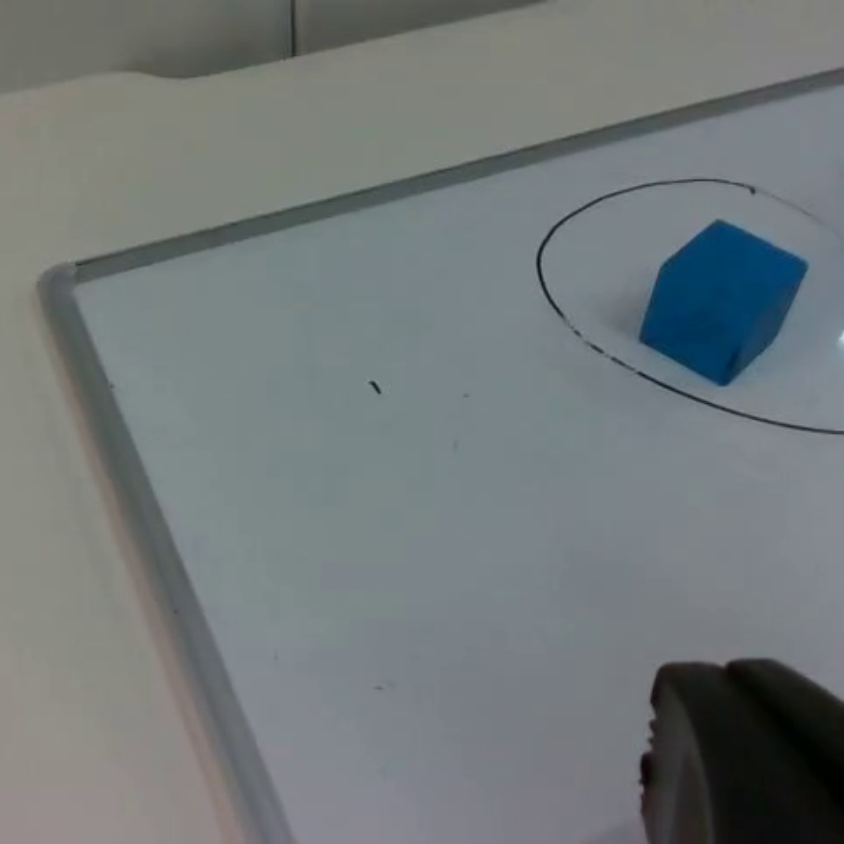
Prompt: What width must the gripper clear to close on the blue cube seen at (723, 301)? Round it.
Response: ~3 in

Prompt: distance from camera to the blue cube seen at (723, 301)? Round it.
Response: ~20 in

